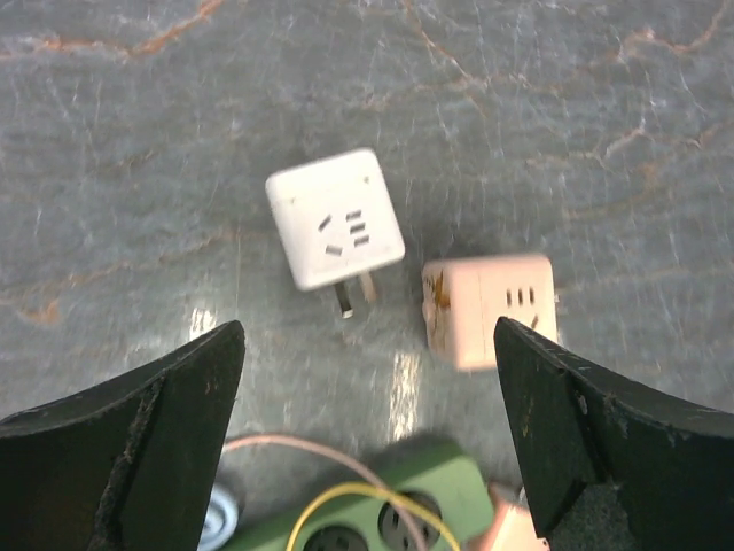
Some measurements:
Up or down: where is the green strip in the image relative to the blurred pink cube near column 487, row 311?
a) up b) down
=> b) down
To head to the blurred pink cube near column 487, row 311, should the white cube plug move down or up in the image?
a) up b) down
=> b) down
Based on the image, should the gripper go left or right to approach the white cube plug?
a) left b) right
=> a) left
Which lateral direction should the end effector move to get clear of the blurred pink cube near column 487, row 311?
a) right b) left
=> b) left
